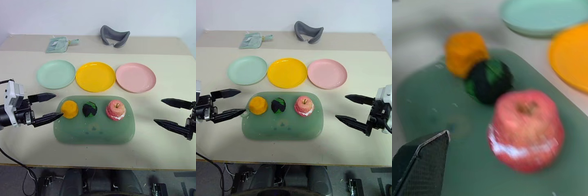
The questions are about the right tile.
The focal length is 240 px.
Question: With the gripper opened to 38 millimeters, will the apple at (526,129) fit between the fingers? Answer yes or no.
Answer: No

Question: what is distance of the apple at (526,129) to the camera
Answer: 0.210 meters

